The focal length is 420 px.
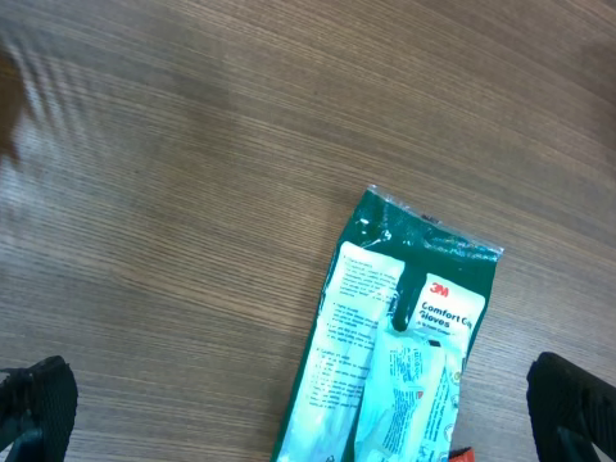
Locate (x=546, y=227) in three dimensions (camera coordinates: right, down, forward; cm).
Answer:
(21.1, -0.3, 36.5)

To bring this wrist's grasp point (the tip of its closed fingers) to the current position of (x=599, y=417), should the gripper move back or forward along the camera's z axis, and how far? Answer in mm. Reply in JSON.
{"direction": "back", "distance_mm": 26}

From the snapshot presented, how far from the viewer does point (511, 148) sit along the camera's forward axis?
1.181 feet

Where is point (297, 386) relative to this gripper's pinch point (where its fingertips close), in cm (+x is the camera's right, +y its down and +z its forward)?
(-0.7, 7.2, 18.9)

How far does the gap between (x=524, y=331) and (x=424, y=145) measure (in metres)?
0.18

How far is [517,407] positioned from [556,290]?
0.349ft

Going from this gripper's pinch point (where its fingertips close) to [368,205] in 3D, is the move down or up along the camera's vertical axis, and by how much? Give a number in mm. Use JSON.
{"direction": "up", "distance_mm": 53}

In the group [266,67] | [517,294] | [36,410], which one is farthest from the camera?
[517,294]

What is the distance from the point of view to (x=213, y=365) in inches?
11.16

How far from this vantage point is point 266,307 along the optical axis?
0.968 feet

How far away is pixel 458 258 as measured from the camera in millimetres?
329

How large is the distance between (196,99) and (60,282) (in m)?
0.15

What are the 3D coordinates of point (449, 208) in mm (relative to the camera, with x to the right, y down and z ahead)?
(116, -18, 340)

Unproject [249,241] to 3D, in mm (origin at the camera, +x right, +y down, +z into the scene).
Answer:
(-41, 8, 295)

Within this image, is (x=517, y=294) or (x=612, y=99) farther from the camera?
(x=612, y=99)

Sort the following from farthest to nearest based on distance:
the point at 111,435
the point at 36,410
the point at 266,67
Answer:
the point at 266,67
the point at 111,435
the point at 36,410

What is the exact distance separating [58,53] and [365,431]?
32.5 cm

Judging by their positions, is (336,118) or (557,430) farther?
(336,118)

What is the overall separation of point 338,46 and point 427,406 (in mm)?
270

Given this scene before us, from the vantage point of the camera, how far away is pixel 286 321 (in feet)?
0.98

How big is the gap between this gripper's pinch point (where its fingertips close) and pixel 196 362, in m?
0.21

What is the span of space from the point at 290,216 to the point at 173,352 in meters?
0.12

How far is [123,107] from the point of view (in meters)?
0.28

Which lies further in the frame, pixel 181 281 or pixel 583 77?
pixel 583 77

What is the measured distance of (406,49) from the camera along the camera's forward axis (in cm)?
33.8

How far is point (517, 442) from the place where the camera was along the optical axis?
0.34m

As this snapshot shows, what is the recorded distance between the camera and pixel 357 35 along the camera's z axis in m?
0.33
